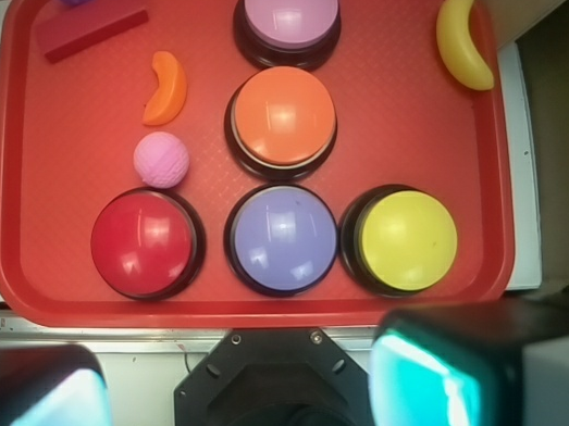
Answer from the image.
From the look of it, the red tray @ 430,134 is 288 millimeters from the camera.
The span of the orange button @ 282,107 from edge to edge is 71 millimeters.
The orange button @ 282,107 has a depth from the camera of 251 millimeters.
